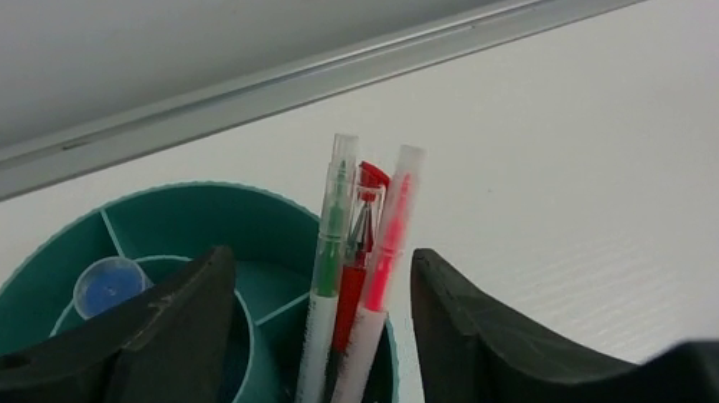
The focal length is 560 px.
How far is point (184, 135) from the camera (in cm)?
37.4
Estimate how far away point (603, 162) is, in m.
0.33
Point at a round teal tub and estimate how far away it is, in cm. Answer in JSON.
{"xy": [167, 224], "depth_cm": 23.0}
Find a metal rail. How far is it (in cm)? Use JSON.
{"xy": [352, 69], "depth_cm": 39.7}
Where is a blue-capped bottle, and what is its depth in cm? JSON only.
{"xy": [109, 286], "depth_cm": 13.3}
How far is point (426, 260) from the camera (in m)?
0.13
